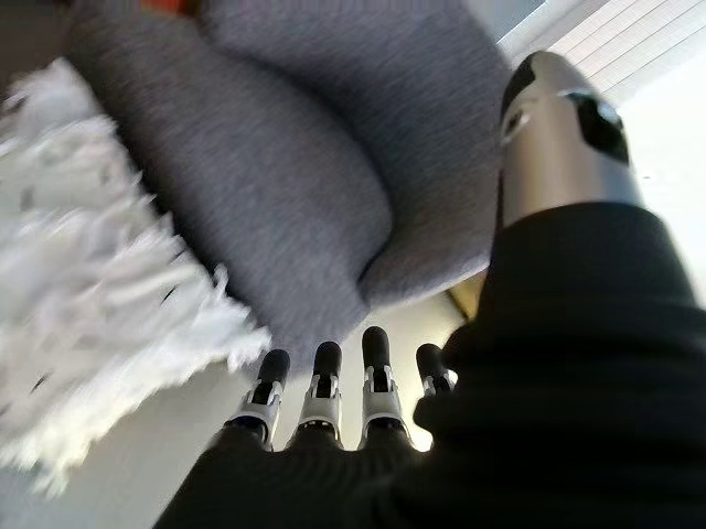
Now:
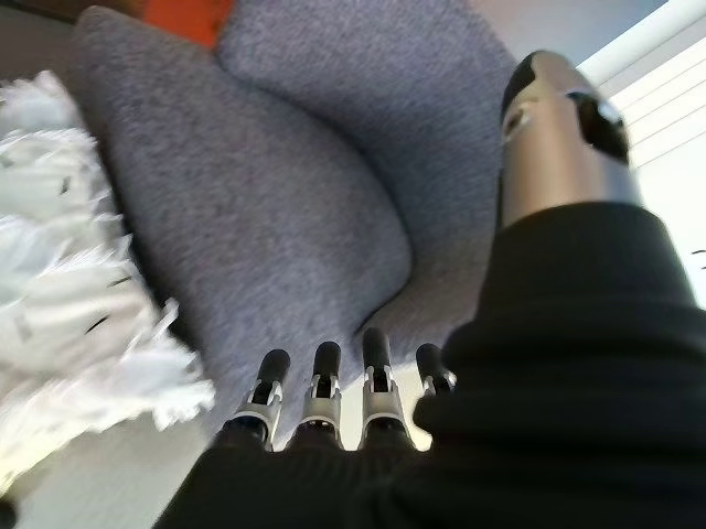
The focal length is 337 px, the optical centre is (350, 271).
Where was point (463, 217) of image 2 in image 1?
[436, 170]
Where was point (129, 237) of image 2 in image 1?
[170, 214]
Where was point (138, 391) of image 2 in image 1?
[213, 344]
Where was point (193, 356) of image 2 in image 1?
[248, 310]
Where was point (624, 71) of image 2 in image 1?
[565, 16]
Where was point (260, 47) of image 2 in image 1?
[245, 17]
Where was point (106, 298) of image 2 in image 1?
[170, 271]
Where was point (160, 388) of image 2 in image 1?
[229, 339]
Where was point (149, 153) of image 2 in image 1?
[172, 135]
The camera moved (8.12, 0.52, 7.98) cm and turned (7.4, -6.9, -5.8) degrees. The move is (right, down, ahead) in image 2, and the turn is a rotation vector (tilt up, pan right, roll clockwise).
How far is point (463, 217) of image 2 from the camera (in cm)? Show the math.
In image 1: (436, 170)
Lens distortion: small
Corrected for the turn = (436, 170) rotated by (-7.4, 6.9, 5.8) degrees = (485, 224)
Shift in x = 485 − 463 = 22 px
Pixels from centre = 485 − 350 = 135 px
Depth = (focal length × move right − pixels from centre × move ahead) / shift = (337 × 8.12 − 135 × 7.98) / 22 = (2736.44 − 1077.3) / 22 = 1659.14 / 22 = 75.4 cm
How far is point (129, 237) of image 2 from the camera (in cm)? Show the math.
In image 1: (170, 214)
Lens distortion: small
Corrected for the turn = (170, 214) rotated by (-7.4, 6.9, 5.8) degrees = (226, 245)
Shift in x = 226 − 129 = 97 px
Pixels from centre = 226 − 350 = -124 px
Depth = (focal length × move right − pixels from centre × move ahead) / shift = (337 × 8.12 − (-124) × 7.98) / 97 = (2736.44 − (-989.52)) / 97 = 3725.96 / 97 = 38.4 cm
